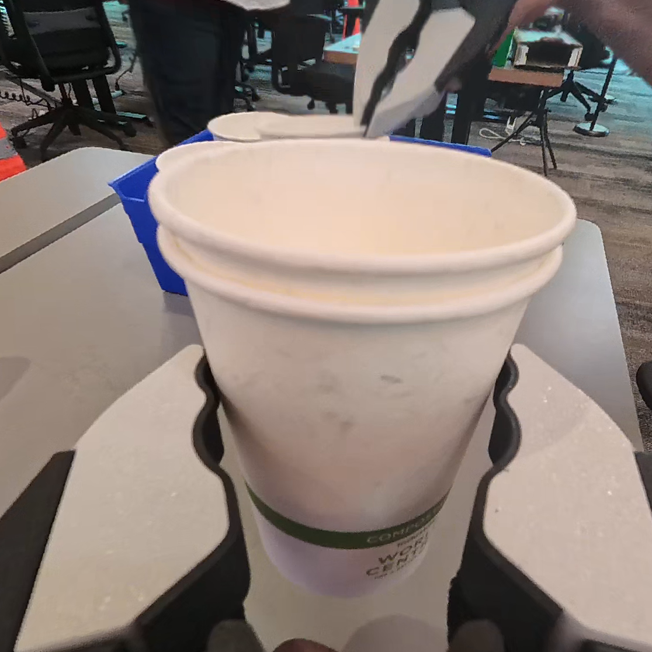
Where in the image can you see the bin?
(141, 207)

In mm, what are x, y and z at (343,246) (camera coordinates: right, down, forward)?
(6, -23, 148)

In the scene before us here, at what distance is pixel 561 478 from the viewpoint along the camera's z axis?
76 millimetres

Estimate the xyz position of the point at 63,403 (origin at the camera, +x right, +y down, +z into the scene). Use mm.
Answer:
(-184, 58, 345)

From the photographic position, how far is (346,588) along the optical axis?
0.454 feet

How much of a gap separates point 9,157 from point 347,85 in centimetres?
151.5

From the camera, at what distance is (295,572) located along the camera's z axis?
14.1 cm

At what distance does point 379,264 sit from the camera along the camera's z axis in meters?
0.074

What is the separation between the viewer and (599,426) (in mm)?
88

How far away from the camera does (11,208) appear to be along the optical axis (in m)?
0.609

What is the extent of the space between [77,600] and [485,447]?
0.285 metres

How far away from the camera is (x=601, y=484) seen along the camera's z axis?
74mm

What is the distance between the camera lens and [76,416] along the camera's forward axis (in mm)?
335

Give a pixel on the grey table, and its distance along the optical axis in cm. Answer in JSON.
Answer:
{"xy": [44, 304], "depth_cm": 44.6}
